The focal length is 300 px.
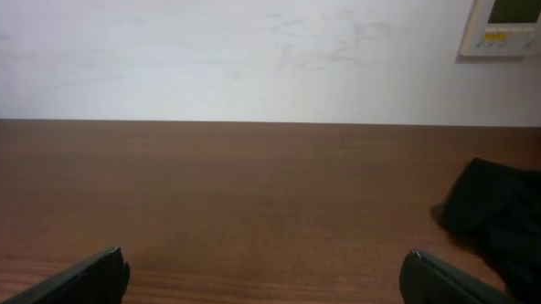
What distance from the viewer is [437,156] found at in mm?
510

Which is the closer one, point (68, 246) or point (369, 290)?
point (369, 290)

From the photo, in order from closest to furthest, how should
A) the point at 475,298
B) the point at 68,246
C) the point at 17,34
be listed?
the point at 475,298 < the point at 68,246 < the point at 17,34

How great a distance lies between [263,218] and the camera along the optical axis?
0.368 meters

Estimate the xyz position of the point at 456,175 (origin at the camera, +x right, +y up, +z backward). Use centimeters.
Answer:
(28.4, -3.6, -45.7)

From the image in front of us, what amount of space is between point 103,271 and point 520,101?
0.758m

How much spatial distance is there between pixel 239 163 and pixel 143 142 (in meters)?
0.200

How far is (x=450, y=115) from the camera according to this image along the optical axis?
61.2cm

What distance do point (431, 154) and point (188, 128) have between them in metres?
0.456

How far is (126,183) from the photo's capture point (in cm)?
43.2

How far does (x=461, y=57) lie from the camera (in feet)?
1.828

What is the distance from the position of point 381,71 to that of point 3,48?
745 millimetres

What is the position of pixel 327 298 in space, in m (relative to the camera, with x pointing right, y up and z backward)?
(0.053, -0.135, -0.273)

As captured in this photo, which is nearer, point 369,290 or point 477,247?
point 369,290

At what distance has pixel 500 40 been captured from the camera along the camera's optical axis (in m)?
0.532

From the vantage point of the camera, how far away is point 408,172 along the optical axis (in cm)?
46.6

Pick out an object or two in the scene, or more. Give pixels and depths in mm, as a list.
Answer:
- white wall (249, 55): 566 mm
- wall thermostat (513, 19): 514 mm

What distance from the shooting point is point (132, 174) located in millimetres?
452
